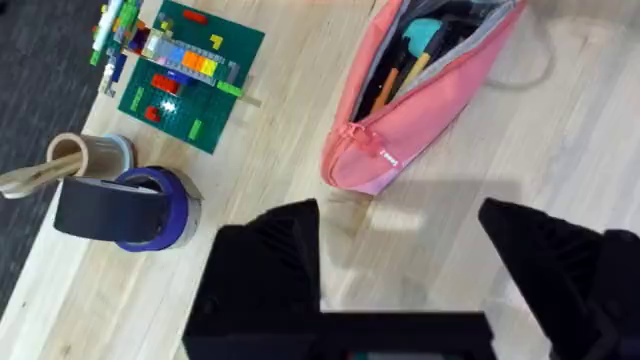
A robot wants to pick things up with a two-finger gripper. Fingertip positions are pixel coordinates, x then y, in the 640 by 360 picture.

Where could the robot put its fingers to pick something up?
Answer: [[107, 249], [112, 173]]

